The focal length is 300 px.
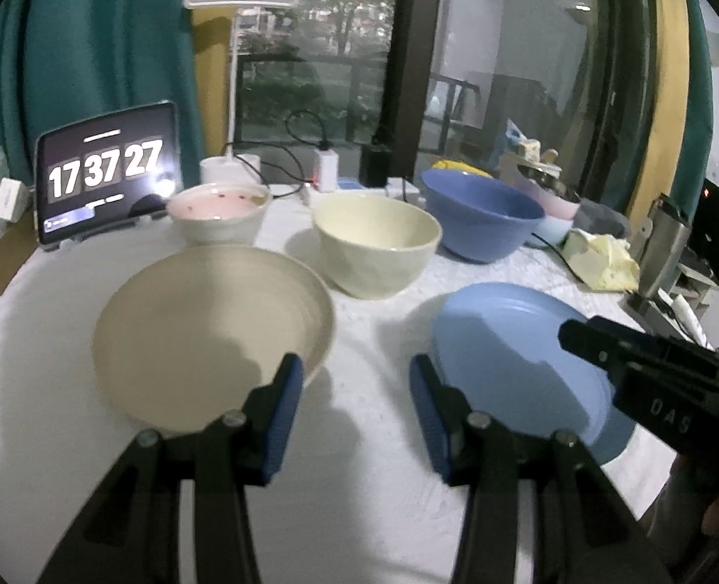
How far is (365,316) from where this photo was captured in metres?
0.264

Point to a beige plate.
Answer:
(208,324)

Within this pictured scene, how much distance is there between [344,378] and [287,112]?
0.543 meters

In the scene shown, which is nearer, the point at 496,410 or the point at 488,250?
the point at 496,410

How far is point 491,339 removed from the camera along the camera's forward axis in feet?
0.798

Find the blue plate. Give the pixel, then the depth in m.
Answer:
(518,357), 0.229 m

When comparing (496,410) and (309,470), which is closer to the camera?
(309,470)

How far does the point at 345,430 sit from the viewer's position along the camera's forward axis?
175 mm

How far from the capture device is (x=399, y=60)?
47.5 cm

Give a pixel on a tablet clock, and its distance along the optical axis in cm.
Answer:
(106,170), 29.0 cm

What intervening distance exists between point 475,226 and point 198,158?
415 mm

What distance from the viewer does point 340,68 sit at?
49.3 centimetres

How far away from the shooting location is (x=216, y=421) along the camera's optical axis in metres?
0.073

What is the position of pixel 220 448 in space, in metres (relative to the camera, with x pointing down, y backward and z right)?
(0.040, -0.064, -0.035)

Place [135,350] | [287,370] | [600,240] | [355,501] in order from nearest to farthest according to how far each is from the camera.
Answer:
1. [287,370]
2. [355,501]
3. [135,350]
4. [600,240]

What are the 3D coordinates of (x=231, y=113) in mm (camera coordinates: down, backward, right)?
(-255, -349, -181)

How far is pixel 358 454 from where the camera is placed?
0.163 meters

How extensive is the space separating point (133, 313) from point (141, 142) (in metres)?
0.290

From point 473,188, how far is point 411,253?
23.6 centimetres

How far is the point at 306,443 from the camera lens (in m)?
0.164
